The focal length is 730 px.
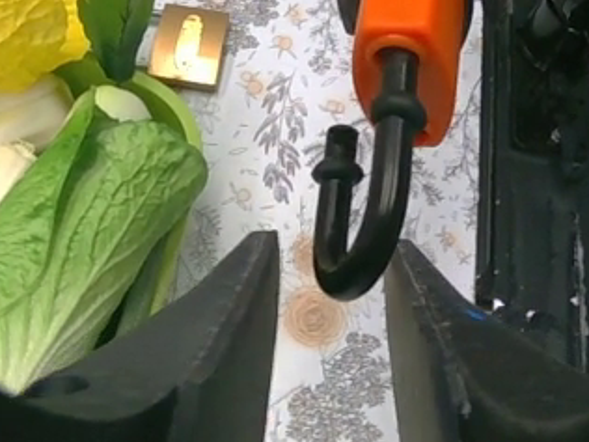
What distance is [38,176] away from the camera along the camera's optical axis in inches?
14.24

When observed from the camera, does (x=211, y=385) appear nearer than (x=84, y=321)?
Yes

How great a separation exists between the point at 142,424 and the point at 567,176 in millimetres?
534

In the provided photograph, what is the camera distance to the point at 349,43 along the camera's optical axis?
1.866ft

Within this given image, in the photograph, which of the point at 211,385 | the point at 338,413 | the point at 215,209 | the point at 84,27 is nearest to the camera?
the point at 211,385

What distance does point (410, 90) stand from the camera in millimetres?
127

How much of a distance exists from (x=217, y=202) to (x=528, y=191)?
22.9 cm

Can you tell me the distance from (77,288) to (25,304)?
0.075 ft

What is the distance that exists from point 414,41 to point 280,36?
45.6cm

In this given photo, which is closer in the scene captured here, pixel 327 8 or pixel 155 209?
pixel 155 209

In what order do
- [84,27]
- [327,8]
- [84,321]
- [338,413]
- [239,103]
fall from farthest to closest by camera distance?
[327,8]
[239,103]
[338,413]
[84,27]
[84,321]

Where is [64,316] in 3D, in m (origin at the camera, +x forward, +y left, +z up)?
(0.339, 0.103, -0.042)

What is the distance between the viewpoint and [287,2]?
1.900ft

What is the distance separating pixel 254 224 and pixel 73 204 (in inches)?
6.77

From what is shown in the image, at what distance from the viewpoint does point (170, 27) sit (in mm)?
544

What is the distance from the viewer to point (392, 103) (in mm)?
124

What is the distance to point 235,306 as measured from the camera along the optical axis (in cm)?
10.4

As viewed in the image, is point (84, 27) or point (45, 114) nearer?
point (84, 27)

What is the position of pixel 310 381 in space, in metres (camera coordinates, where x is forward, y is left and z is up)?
(0.471, -0.011, -0.100)

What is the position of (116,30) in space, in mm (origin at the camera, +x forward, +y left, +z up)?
(420, 102, 110)

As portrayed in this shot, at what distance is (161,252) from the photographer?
15.71 inches

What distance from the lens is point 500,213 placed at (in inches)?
20.74

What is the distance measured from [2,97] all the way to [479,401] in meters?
0.416
